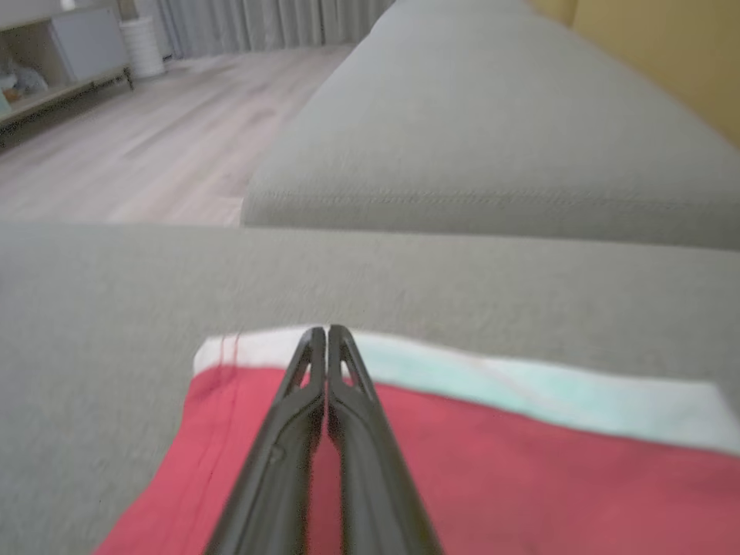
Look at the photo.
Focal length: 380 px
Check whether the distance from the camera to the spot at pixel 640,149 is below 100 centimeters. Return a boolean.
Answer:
true
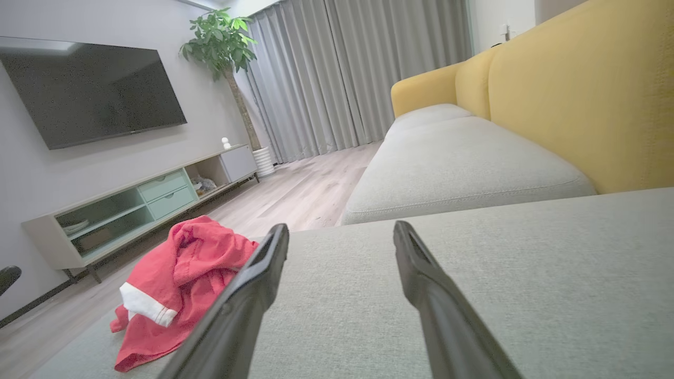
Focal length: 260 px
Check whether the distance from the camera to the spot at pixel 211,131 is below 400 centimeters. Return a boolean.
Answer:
true
